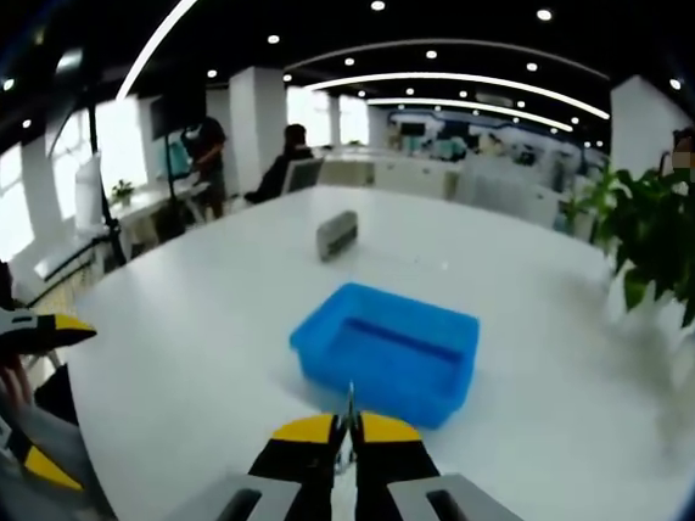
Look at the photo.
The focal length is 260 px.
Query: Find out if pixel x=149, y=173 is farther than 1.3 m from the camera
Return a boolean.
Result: True
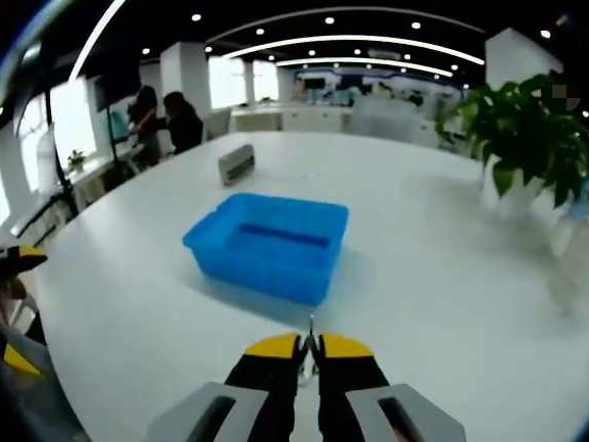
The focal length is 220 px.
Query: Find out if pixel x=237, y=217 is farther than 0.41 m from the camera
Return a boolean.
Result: False
